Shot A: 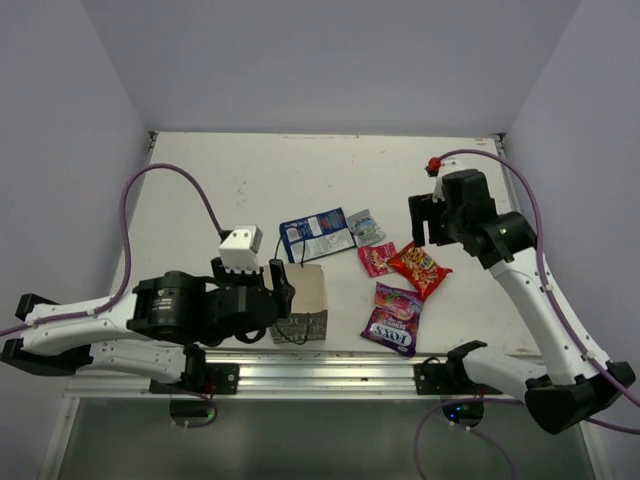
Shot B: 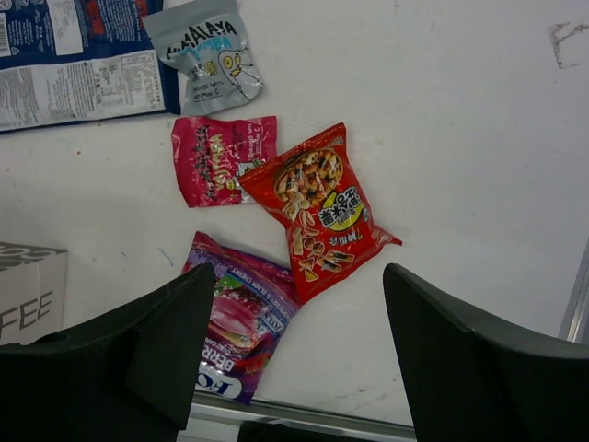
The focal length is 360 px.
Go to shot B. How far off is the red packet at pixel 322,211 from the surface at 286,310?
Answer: Close to 105 mm.
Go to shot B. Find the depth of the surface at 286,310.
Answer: The camera is 359 mm from the surface at 286,310.
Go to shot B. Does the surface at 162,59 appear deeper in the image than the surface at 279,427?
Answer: No
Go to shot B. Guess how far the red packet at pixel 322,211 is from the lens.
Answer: Estimated at 341 mm.
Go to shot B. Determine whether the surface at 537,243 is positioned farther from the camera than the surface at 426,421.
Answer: Yes
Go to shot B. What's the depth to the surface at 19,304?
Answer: Its depth is about 312 mm.
